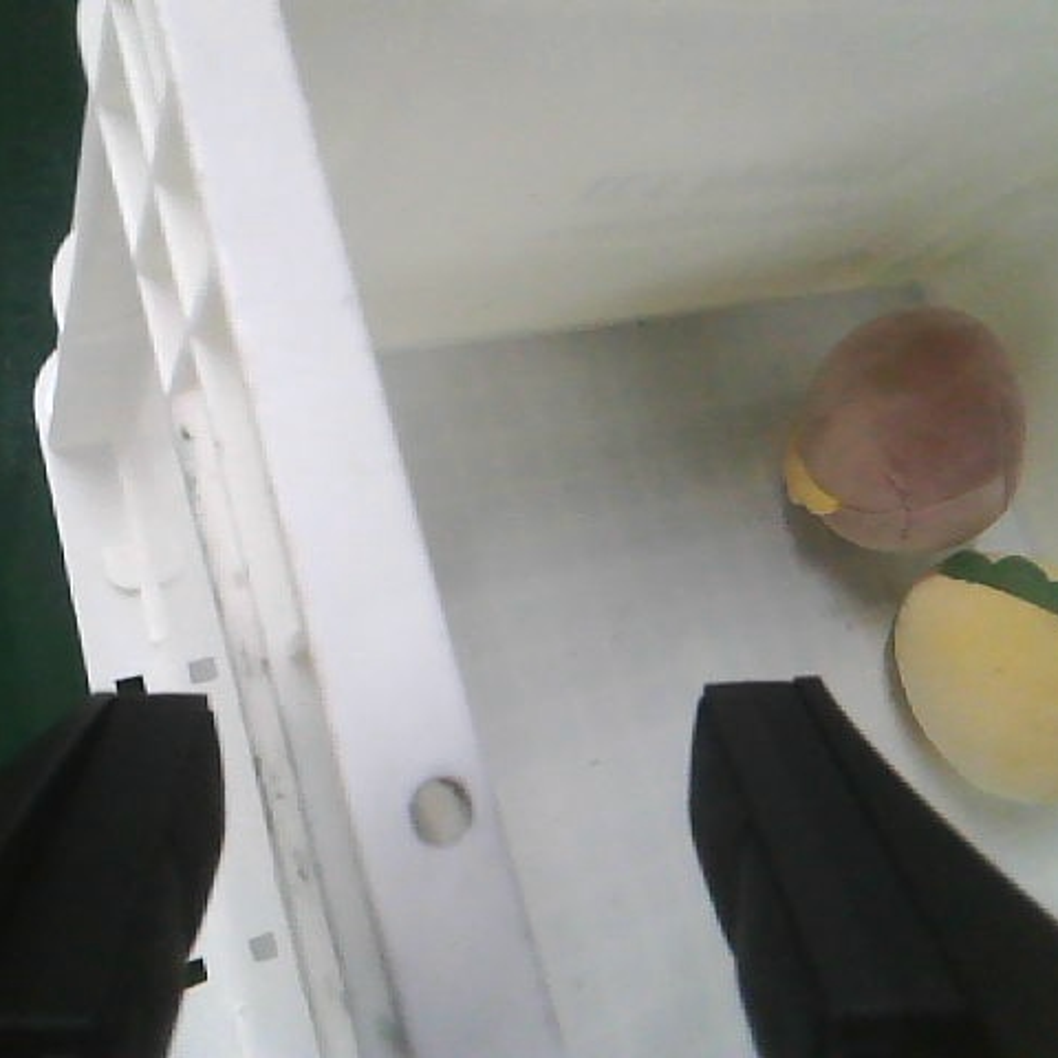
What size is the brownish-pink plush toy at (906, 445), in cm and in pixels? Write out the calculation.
Real span ≈ 8.5 cm
Opposite edges: (885, 553), (935, 306)
Apparent span = √((935 - 885)² + (553 - 306)²) = 252 px
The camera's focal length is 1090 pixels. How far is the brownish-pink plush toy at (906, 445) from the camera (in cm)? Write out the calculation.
Distance from the camera = focal length · real span / apparent span = 1090 · 8.5 / 252 = 36.8 cm
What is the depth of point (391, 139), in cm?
22.5
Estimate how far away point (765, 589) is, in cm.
39.8
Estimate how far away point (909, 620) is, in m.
0.379
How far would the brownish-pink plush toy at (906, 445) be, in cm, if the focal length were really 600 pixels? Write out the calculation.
Distance from the camera = focal length · real span / apparent span = 600 · 8.5 / 252 = 20.2 cm
